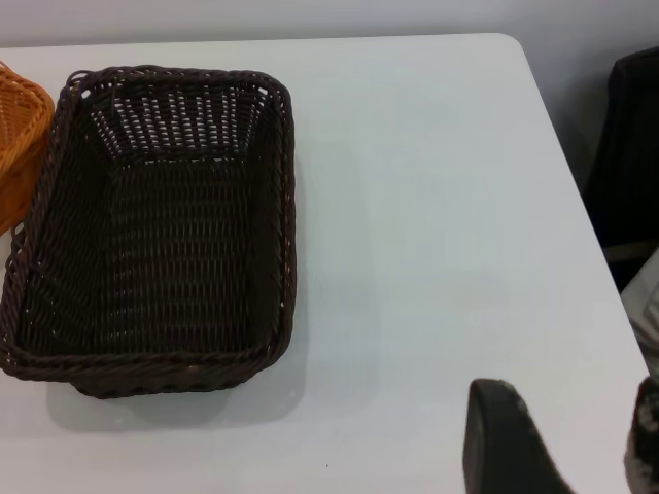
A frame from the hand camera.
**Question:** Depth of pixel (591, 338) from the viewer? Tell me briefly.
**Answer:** It's 539 mm away.

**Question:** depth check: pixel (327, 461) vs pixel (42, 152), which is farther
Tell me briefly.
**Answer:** That would be pixel (42, 152).

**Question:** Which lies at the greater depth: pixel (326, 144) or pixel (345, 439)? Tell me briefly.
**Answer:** That's pixel (326, 144).

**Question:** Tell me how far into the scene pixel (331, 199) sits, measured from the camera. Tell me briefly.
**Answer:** It's roughly 625 mm from the lens.

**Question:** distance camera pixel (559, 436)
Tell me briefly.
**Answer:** Maybe 488 mm.

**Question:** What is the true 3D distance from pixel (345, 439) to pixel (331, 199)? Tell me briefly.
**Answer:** Looks like 243 mm.

